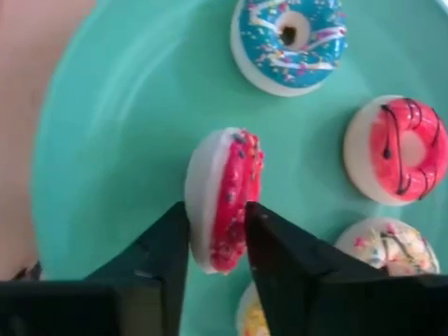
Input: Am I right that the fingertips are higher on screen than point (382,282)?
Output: yes
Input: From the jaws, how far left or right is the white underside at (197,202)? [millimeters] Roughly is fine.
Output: left 9
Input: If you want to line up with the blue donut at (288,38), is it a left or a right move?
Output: right
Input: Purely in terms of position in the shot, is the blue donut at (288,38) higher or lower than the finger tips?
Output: higher
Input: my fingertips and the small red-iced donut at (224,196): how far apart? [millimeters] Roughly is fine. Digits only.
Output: 19
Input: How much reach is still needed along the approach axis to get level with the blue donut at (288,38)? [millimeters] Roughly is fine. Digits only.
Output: 34
